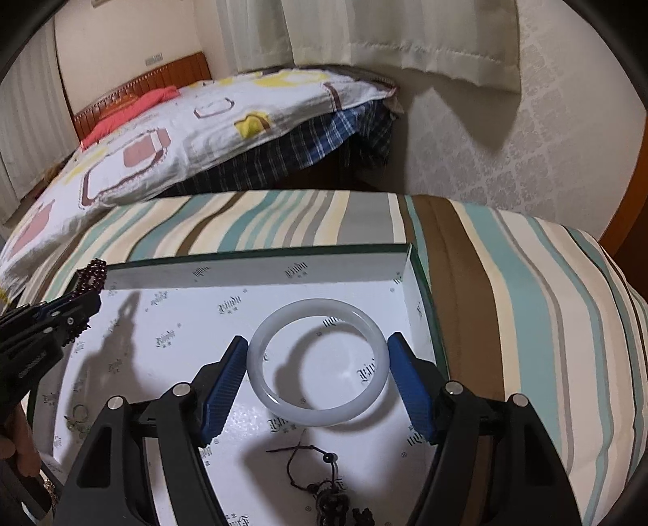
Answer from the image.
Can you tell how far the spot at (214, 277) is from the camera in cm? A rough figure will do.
18 cm

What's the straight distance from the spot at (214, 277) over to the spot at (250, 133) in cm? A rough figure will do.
45 cm

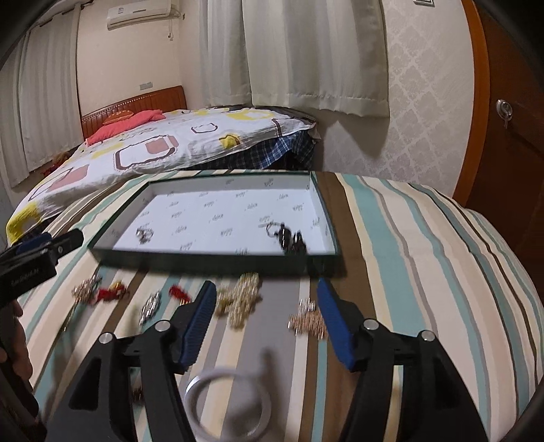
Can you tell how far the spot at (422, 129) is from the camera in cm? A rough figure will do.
53 cm

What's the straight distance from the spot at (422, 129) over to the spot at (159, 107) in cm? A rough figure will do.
267 cm

